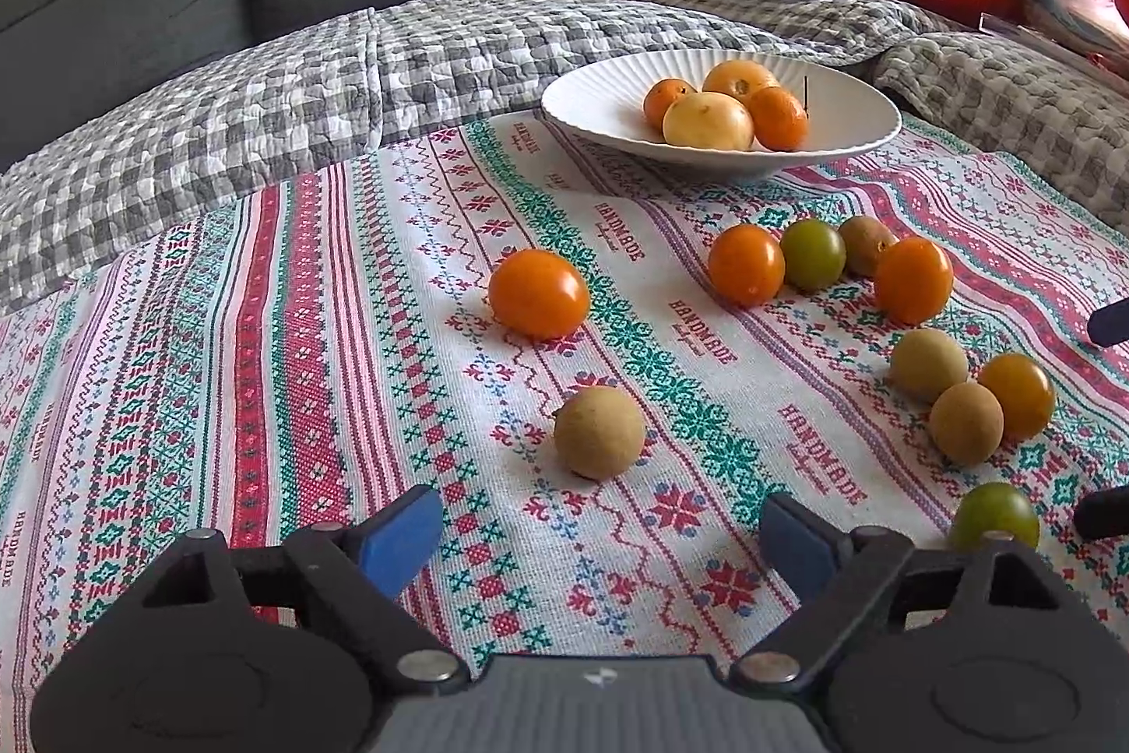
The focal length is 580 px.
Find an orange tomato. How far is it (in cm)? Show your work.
Location: (539, 293)
Edge pixels: (493, 272), (585, 318)
Size in the image = √((585 − 493)² + (318 − 272)²) = 103 px
Actual size ≈ 3.7 cm
Distance = focal length × actual size ÷ size in the image = 580 × 3.7 ÷ 103 = 20.8 cm
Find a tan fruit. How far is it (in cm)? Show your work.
Location: (599, 431)
Edge pixels: (586, 387), (612, 478)
Size in the image = √((612 − 586)² + (478 − 387)²) = 95 px
Actual size ≈ 2.7 cm
Distance = focal length × actual size ÷ size in the image = 580 × 2.7 ÷ 95 = 16.5 cm
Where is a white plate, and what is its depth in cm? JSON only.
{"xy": [842, 100], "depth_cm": 32.7}
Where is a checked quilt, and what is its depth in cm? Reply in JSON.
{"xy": [305, 79], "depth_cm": 34.8}
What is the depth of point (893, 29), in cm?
42.1
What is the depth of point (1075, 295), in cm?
21.3
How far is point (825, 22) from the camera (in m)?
0.457
